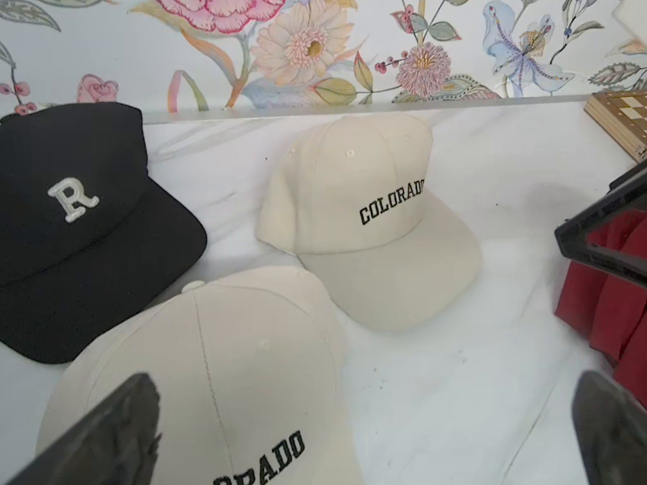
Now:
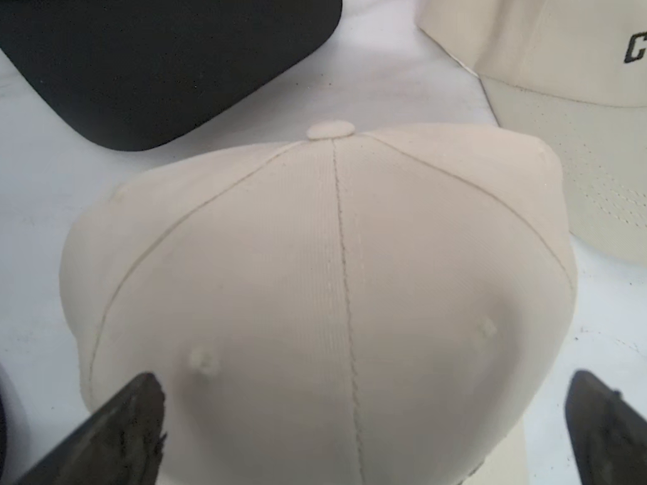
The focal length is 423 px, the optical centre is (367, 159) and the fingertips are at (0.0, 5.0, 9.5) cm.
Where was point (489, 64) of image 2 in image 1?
[299, 246]
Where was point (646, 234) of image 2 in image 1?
[403, 311]
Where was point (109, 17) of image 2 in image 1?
[57, 282]
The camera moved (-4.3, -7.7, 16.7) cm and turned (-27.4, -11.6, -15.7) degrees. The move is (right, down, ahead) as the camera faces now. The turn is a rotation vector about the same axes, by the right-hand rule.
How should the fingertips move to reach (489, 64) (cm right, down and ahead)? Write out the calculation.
Match in image 1: (299, 246)
Lens distortion: small
Without the rotation = (299, 246) rotated by (27.4, 11.6, 15.7) degrees = (392, 31)
Shift in x = 392 − 489 = -97 px
Pixels from centre = 392 − 367 = 25 px
Depth = (focal length × move right − pixels from centre × move ahead) ÷ shift = (423 × (-4.3) − 25 × 16.7) ÷ (-97) = (-1818.9 − 417.5) ÷ (-97) = -2236.4 ÷ (-97) = 23.1 cm
Right of the camera ≈ 6.6 cm
Down from the camera ≈ -4.9 cm
From the fingertips = (right, down, depth) − fingertips = (6.6, -4.9, 23.1) − (0.0, 5.0, 9.5) = (6.6, -9.9, 13.6) cm
Between the fingers? no
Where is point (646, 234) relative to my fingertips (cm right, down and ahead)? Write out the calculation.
Match in image 1: (403, 311)
Lens distortion: small
Without the rotation = (403, 311) rotated by (27.4, 11.6, 15.7) degrees = (473, 121)
Shift in x = 473 − 646 = -173 px
Pixels from centre = 473 − 367 = 106 px
Depth = (focal length × move right − pixels from centre × move ahead) ÷ shift = (423 × (-4.3) − 106 × 16.7) ÷ (-173) = (-1818.9 − 1770.2) ÷ (-173) = -3589.1 ÷ (-173) = 20.7 cm
Right of the camera ≈ 13.6 cm
Down from the camera ≈ 3.5 cm
From the fingertips = (right, down, depth) − fingertips = (13.6, 3.5, 20.7) − (0.0, 5.0, 9.5) = (13.6, -1.5, 11.2) cm
Between the fingers? no
